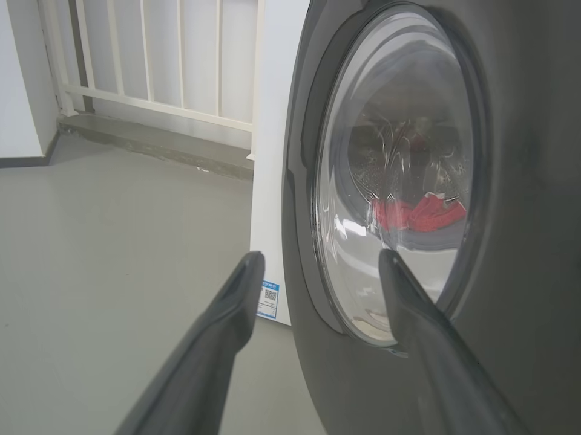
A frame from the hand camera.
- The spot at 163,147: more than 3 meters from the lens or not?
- nope
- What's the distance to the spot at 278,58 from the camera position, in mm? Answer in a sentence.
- The depth of the spot at 278,58 is 426 millimeters.
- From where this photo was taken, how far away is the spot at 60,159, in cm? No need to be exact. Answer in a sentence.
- The distance from the camera to the spot at 60,159 is 141 centimeters.
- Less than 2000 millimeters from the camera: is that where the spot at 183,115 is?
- yep
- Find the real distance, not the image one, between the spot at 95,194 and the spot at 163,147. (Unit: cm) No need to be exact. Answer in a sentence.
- The 3D distance between the spot at 95,194 and the spot at 163,147 comes to 33 centimeters.
